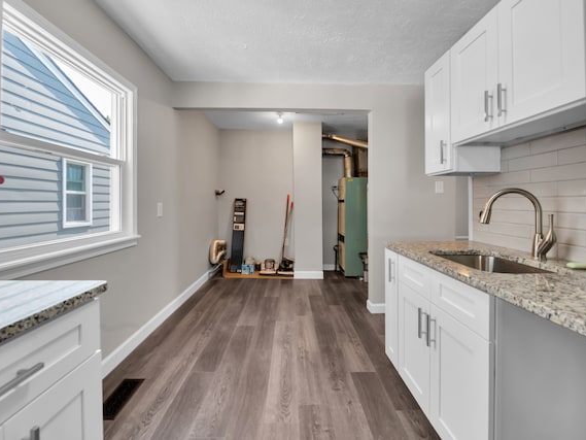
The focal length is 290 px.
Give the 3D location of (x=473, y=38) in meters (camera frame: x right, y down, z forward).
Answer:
(0.97, -0.97, 1.51)

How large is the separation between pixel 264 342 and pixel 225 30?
2499mm

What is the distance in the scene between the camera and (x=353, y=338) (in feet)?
8.16

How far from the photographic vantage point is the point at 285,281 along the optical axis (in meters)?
4.35

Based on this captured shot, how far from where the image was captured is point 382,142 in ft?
10.2

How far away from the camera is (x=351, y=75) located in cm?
291

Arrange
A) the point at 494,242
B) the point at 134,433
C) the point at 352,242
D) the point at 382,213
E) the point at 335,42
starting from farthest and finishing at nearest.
1. the point at 352,242
2. the point at 382,213
3. the point at 335,42
4. the point at 494,242
5. the point at 134,433

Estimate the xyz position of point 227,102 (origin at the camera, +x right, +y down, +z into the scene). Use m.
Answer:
(-0.69, -1.25, 3.09)

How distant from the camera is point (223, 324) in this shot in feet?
9.25

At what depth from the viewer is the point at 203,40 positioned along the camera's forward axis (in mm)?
2354

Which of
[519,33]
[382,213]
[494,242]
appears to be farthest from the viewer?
[382,213]

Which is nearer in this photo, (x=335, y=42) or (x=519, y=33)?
(x=519, y=33)

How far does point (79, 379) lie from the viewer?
32.6 inches

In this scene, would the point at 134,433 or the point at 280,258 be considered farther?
the point at 280,258

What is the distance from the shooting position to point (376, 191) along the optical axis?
310 cm

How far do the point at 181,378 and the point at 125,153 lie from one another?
1.71 meters

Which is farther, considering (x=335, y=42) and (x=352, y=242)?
(x=352, y=242)

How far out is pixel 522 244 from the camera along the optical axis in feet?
5.24

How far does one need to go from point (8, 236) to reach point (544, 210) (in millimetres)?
2682

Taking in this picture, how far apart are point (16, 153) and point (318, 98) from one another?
8.19 feet

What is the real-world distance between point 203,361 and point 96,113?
1933 mm

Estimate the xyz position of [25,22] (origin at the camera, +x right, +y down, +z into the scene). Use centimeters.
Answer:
(-131, -97, 146)

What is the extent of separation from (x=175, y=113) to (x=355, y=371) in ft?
9.96
